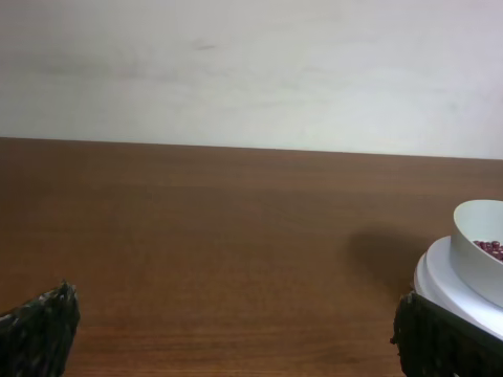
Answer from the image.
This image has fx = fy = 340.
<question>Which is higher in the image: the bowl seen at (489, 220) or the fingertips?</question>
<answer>In the image, the bowl seen at (489, 220) appears higher than the fingertips.</answer>
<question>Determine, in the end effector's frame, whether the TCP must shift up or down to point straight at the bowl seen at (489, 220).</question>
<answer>The gripper should go down.</answer>
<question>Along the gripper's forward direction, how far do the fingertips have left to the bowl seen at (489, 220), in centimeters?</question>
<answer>It's 20.7 cm.</answer>
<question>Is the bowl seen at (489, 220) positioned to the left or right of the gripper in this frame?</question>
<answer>Right, judging by the image.</answer>
